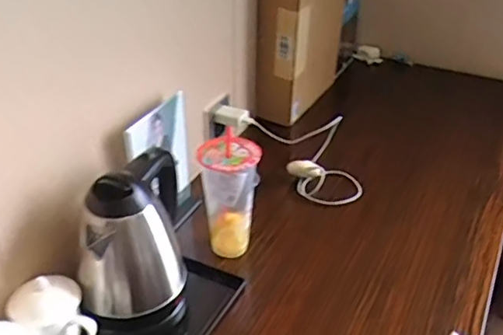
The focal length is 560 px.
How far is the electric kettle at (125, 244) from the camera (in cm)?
75.5
